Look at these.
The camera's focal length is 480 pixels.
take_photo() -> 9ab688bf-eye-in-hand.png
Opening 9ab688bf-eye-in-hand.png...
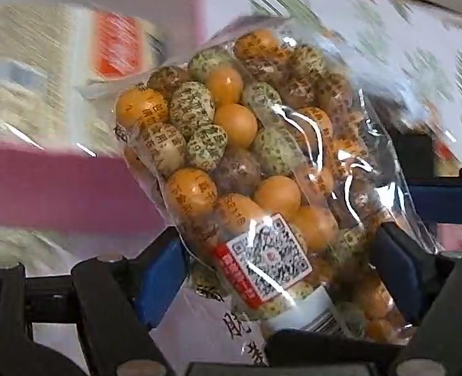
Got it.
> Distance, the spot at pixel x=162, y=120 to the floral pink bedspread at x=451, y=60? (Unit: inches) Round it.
about 21 in
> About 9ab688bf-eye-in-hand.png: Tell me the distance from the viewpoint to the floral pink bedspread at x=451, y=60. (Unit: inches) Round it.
about 22 in
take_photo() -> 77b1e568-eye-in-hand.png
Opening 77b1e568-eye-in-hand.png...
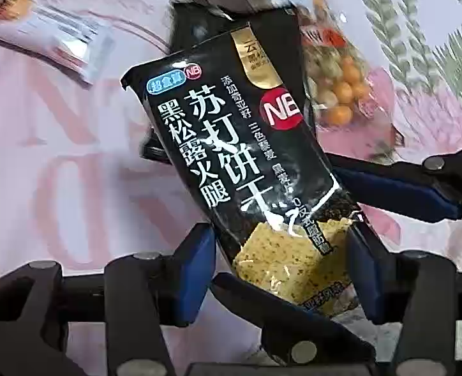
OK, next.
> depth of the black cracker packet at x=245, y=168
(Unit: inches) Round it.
about 7 in
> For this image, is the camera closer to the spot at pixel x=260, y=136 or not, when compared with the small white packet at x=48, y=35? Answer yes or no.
yes
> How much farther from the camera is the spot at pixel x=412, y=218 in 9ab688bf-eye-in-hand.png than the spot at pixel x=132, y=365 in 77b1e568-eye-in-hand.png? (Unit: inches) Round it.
4 in
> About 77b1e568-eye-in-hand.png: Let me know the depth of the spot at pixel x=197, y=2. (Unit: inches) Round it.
about 14 in
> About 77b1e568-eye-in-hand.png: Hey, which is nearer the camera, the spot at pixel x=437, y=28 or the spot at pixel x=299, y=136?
the spot at pixel x=299, y=136
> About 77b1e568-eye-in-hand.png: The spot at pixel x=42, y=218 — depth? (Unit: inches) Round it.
about 11 in
